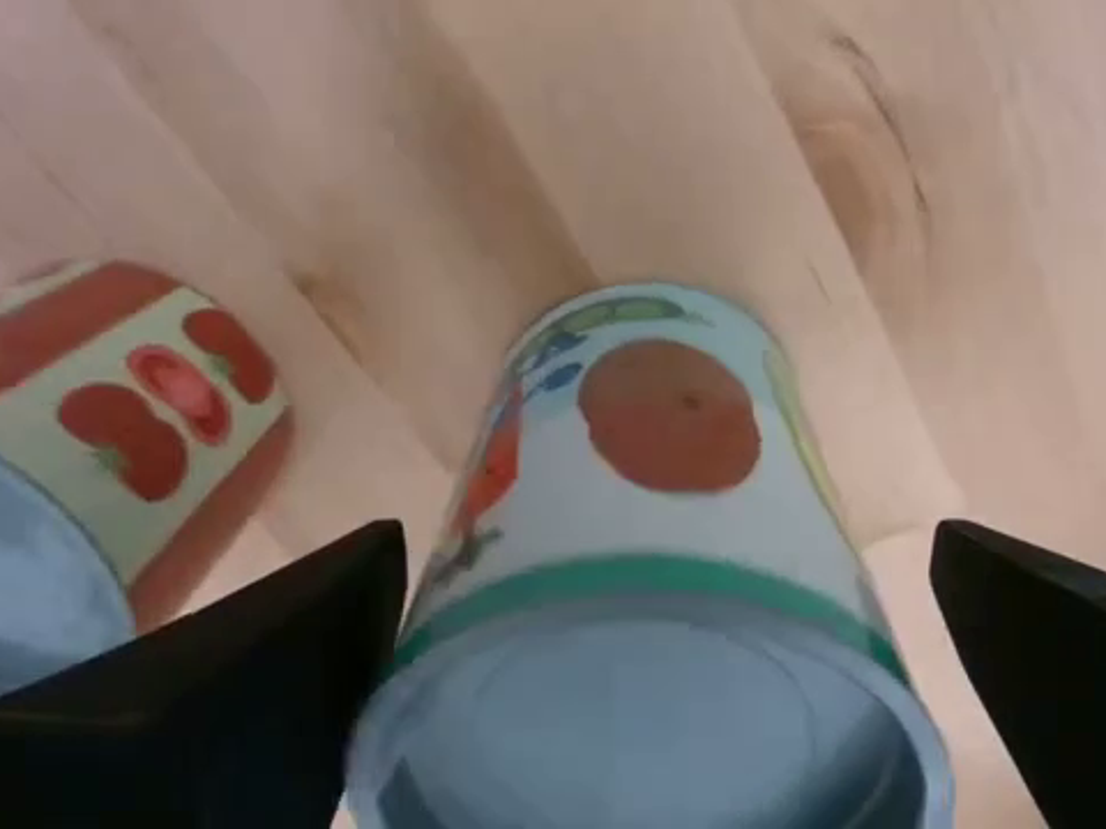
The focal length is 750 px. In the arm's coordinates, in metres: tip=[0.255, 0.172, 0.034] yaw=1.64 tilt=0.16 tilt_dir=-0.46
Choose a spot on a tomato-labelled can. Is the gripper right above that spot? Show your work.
Tomato-labelled can: at (662, 530)
Where the gripper would land: (681, 393)
Error right in the picture ~ -0.003 m
Error up in the picture ~ 0.020 m (measured in the arm's xy plane; from this camera angle, the point appears below the landing spot)
Picture right, in the arm's axes = (cos(yaw), sin(yaw)) = (cos(1.64), sin(1.64)) = (-0.069, 0.998)
Picture up, in the arm's axes = (-sin(yaw), cos(yaw)) = (-0.998, -0.069)
Move = error right * picture right + error up * picture up = -0.003 * (-0.069, 0.998) + 0.020 * (-0.998, -0.069) = (-0.020, -0.004) m
New position = tip + move = (0.255, 0.172) + (-0.020, -0.004) = (0.235, 0.168) m
Distance to move = sqrt((-0.020)**2 + (-0.004)**2) = 0.02040 m
Lined up (within 0.02 m)? 0.02040 >= 0.02, so no
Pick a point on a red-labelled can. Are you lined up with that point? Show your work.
Red-labelled can: at (65, 438)
Where the gripper would land: (681, 393)
Error right in the picture ~ -0.086 m
Error up in the picture ~ 0.016 m (measured in the arm's xy plane; from this camera angle, the point appears below the landing spot)
Picture right, in the arm's axes = (cos(yaw), sin(yaw)) = (cos(1.64), sin(1.64)) = (-0.069, 0.998)
Picture up, in the arm's axes = (-sin(yaw), cos(yaw)) = (-0.998, -0.069)
Move = error right * picture right + error up * picture up = -0.086 * (-0.069, 0.998) + 0.016 * (-0.998, -0.069) = (-0.010, -0.087) m
New position = tip + move = (0.255, 0.172) + (-0.010, -0.087) = (0.245, 0.085) m
Distance to move = sqrt((-0.010)**2 + (-0.087)**2) = 0.088 m
Lined up (within 0.02 m)? 0.088 >= 0.02, so no
